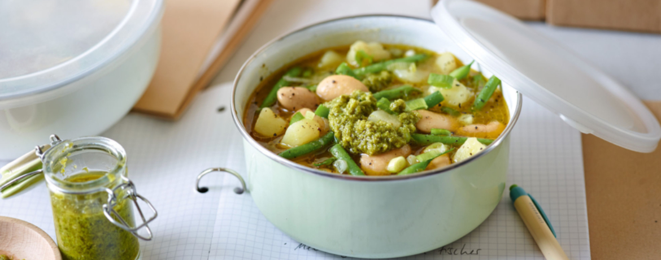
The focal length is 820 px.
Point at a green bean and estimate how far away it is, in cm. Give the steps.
Pixel: (444, 139)
Edges: (411, 138), (493, 141)
Size in pixels = √((493 − 411)² + (141 − 138)²) = 82 px
Physical size ≈ 4.8 cm
Depth = focal length × physical size / size in pixels = 820 × 4.8 / 82 = 48.0 cm
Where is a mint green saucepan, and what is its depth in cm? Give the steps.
Pixel: (368, 198)
Edges: (237, 77), (471, 229)
Size in pixels = √((471 − 237)² + (229 − 77)²) = 279 px
Physical size ≈ 15.7 cm
Depth = focal length × physical size / size in pixels = 820 × 15.7 / 279 = 46.1 cm
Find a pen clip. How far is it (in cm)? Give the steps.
Pixel: (543, 215)
Edges: (529, 193), (556, 237)
Size in pixels = √((556 − 529)² + (237 − 193)²) = 52 px
Physical size ≈ 3.2 cm
Depth = focal length × physical size / size in pixels = 820 × 3.2 / 52 = 50.5 cm
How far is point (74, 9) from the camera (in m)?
0.547
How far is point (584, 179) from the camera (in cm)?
53.7
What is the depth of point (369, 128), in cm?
47.3
